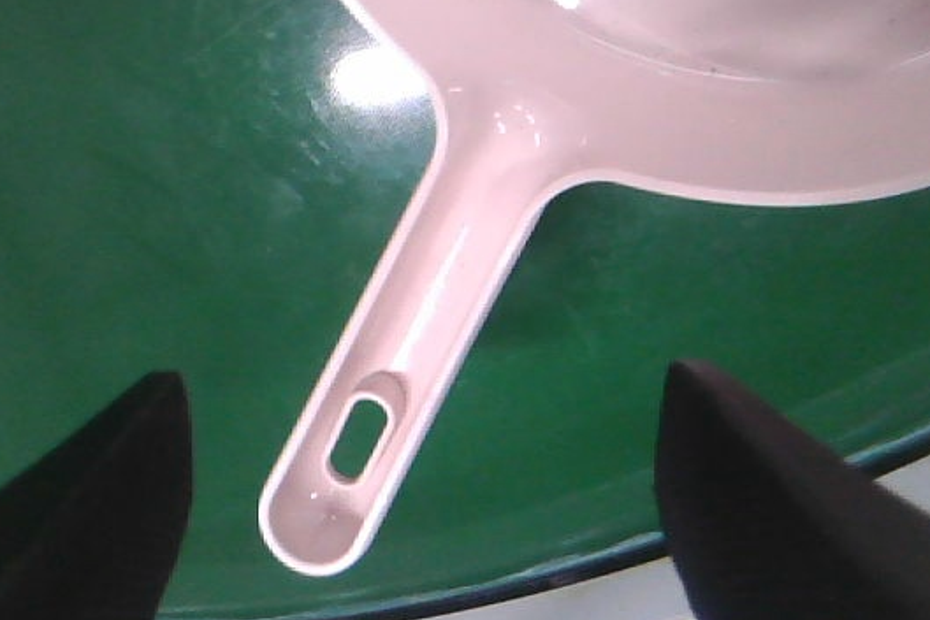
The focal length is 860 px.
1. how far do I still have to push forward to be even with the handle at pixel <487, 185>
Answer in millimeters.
92 mm.
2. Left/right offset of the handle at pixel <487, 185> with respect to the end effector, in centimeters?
1.6 cm to the right.
